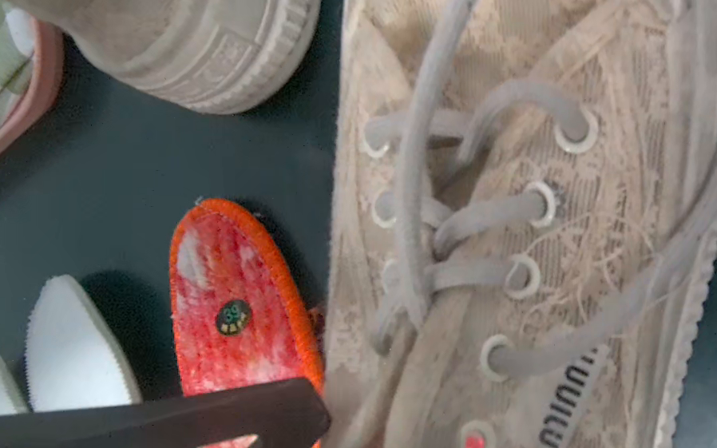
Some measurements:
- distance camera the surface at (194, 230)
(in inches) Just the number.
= 9.3
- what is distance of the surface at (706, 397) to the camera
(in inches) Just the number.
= 5.1
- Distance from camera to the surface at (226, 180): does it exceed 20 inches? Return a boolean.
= false
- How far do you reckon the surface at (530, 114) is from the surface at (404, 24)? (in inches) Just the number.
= 1.6
